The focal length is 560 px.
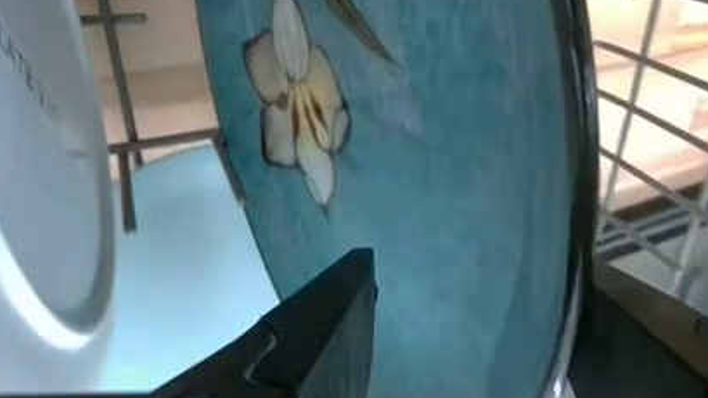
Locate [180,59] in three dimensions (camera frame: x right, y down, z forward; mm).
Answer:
(-76, -63, 260)

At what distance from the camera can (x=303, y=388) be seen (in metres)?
0.064

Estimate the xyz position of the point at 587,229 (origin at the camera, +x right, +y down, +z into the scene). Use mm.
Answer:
(35, 5, 81)

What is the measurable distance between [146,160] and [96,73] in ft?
0.140

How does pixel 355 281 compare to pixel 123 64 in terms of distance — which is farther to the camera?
pixel 123 64

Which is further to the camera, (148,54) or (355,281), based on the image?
(148,54)

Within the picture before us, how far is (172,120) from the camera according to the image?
27.4 centimetres

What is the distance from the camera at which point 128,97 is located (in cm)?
26.1

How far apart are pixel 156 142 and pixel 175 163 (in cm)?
1.3

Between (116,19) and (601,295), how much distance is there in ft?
0.743

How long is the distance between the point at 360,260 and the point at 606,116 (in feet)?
1.170

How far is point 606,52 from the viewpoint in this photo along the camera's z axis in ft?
1.181

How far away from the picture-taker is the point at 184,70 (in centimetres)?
26.4

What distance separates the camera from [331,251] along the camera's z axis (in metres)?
0.160

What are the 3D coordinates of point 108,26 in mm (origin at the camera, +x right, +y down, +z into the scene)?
(-100, -71, 241)

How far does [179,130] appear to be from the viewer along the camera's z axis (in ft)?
0.913

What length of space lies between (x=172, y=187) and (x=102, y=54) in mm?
63

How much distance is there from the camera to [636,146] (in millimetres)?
425

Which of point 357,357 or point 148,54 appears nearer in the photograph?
point 357,357

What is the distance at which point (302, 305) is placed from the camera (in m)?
0.080

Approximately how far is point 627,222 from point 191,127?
0.363 m
